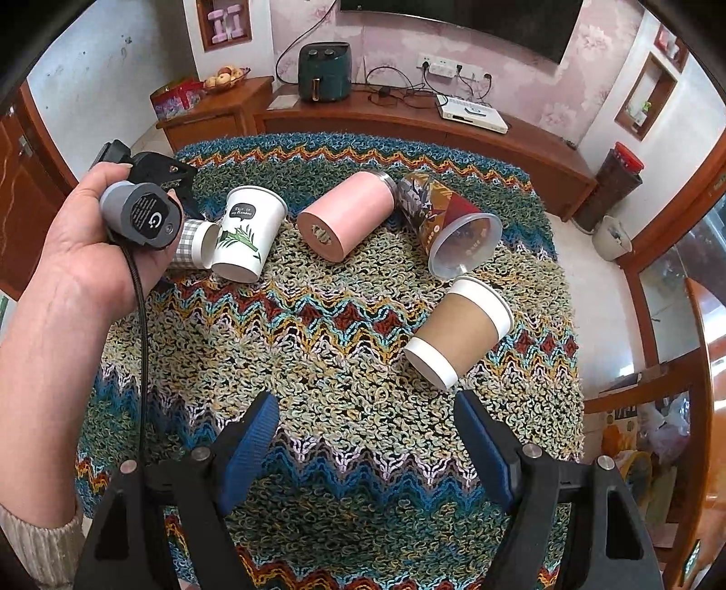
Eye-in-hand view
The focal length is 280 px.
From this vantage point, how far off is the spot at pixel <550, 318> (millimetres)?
About 291 millimetres
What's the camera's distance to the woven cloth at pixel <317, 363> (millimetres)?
About 255 millimetres
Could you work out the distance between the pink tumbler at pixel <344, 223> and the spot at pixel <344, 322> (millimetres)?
About 95 millimetres
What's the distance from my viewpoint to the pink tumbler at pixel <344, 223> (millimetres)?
About 252 millimetres
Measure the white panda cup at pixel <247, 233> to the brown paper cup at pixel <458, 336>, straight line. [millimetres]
About 212 millimetres
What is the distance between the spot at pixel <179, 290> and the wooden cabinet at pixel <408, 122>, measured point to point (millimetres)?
About 1126 millimetres
